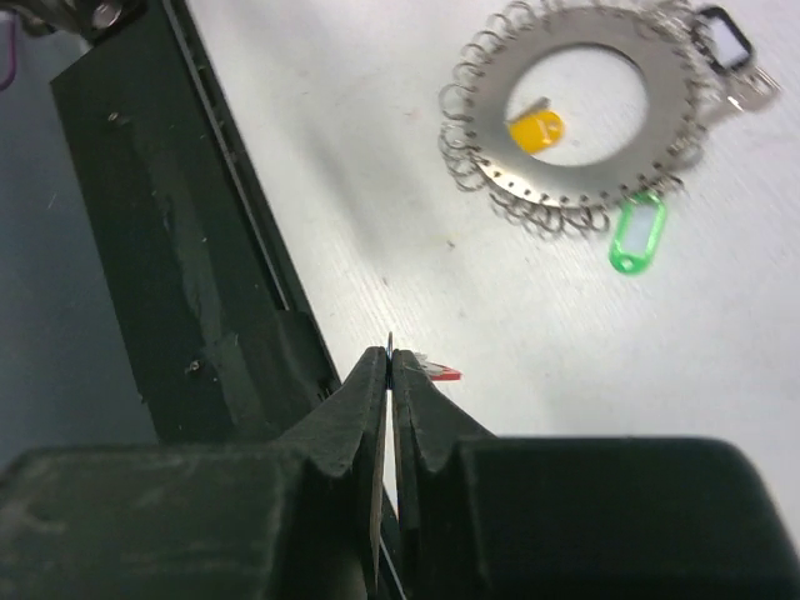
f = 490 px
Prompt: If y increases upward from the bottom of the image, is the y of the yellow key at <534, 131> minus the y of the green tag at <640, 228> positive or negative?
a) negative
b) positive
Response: b

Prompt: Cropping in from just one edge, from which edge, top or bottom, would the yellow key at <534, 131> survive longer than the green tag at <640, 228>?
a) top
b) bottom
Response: b

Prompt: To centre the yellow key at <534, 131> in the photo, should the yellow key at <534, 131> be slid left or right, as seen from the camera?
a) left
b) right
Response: a

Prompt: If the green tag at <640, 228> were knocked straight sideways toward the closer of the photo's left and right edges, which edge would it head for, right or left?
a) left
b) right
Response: b

